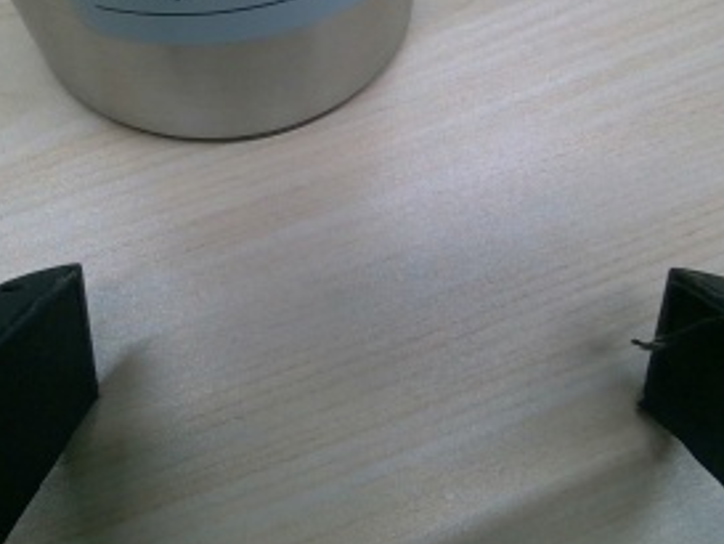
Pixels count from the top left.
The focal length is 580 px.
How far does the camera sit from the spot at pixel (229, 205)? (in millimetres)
112

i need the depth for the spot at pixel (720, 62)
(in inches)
5.4

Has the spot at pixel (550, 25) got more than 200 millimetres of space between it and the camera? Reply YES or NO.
NO.

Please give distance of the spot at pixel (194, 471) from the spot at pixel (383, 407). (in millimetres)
32

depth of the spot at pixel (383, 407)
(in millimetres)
97

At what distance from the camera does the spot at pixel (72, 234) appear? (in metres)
0.107

